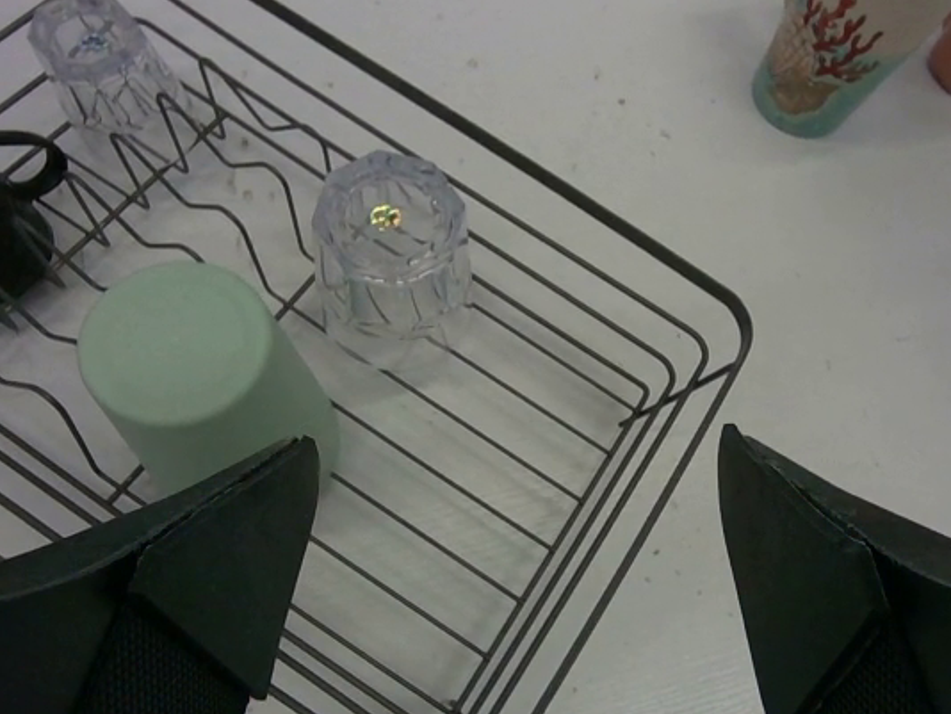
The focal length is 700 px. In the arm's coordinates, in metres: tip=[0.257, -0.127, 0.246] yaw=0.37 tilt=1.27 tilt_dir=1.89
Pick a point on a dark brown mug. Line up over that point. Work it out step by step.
Dark brown mug: at (9, 234)
Spot straight below the gripper: (458, 602)
Offset right in the image ≈ -0.222 m
Offset up in the image ≈ 0.155 m
Image right, in the arm's axes = (cos(yaw), sin(yaw)) = (cos(0.37), sin(0.37)) = (0.932, 0.362)
Image up, in the arm's axes = (-sin(yaw), cos(yaw)) = (-0.362, 0.932)
Move = offset right * image right + offset up * image up = -0.222 * (0.932, 0.362) + 0.155 * (-0.362, 0.932) = (-0.263, 0.064) m
Target = tip + move = (0.257, -0.127) + (-0.263, 0.064) = (-0.006, -0.063) m
Length of the move = sqrt((-0.263)^2 + 0.064^2) = 0.271 m
Lined up already (within 0.02 m)? 0.271 >= 0.02, so no
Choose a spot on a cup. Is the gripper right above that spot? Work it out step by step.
Cup: at (191, 367)
Spot straight below the gripper: (458, 602)
Offset right in the image ≈ -0.096 m
Offset up in the image ≈ 0.054 m
Image right, in the arm's axes = (cos(yaw), sin(yaw)) = (cos(0.37), sin(0.37)) = (0.932, 0.362)
Image up, in the arm's axes = (-sin(yaw), cos(yaw)) = (-0.362, 0.932)
Move = offset right * image right + offset up * image up = -0.096 * (0.932, 0.362) + 0.054 * (-0.362, 0.932) = (-0.109, 0.016) m
Target = tip + move = (0.257, -0.127) + (-0.109, 0.016) = (0.148, -0.111) m
Length of the move = sqrt((-0.109)^2 + 0.016^2) = 0.110 m
Lined up (within 0.02 m)? 0.110 >= 0.02, so no
